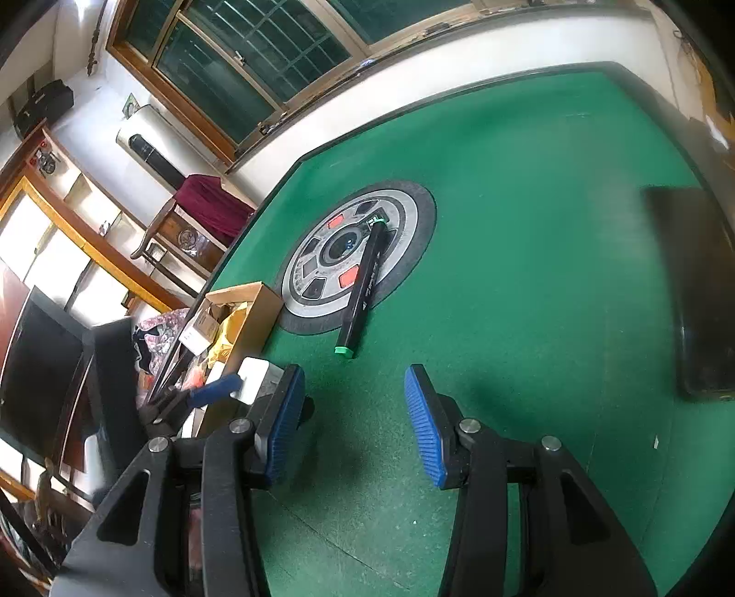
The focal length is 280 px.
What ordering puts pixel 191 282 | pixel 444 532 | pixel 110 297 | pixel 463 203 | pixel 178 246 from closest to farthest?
pixel 444 532 < pixel 463 203 < pixel 178 246 < pixel 110 297 < pixel 191 282

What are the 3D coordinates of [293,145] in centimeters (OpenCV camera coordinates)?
(-36.4, -94.3, 147.5)

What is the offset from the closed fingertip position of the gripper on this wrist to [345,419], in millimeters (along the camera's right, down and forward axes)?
(-7, 44, 57)

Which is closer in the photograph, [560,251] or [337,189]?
[560,251]

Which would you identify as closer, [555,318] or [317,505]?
[555,318]

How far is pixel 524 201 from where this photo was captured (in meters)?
0.194

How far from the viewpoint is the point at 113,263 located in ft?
4.694

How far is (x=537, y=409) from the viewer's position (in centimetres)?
11.7

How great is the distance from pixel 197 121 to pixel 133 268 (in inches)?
45.15

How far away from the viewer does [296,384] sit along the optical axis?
0.338ft

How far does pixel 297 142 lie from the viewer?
4.755ft

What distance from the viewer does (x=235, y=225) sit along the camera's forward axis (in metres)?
1.165

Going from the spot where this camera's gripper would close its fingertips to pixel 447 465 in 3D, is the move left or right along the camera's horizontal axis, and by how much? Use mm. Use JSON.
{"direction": "right", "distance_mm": 22}

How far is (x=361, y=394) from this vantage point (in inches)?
7.57

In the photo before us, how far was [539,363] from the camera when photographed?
129 millimetres

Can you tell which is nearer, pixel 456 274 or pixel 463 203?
pixel 456 274

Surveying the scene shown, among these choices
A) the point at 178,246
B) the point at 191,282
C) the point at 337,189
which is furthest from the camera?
the point at 191,282

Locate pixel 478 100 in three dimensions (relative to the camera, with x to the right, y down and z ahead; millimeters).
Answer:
(206, -339, 348)

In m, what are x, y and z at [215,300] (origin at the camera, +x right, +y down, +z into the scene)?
(-0.223, -0.007, 0.417)

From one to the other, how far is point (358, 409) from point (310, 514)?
8.5 centimetres

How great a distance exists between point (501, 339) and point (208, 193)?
128.4cm

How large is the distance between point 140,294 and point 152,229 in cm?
95.1

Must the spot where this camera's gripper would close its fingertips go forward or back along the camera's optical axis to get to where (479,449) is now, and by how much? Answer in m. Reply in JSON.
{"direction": "back", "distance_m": 0.068}

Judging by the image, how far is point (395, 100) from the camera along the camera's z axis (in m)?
1.028

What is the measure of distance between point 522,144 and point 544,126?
1.94 inches

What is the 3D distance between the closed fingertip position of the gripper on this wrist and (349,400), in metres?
0.073

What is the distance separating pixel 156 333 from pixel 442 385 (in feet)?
5.895
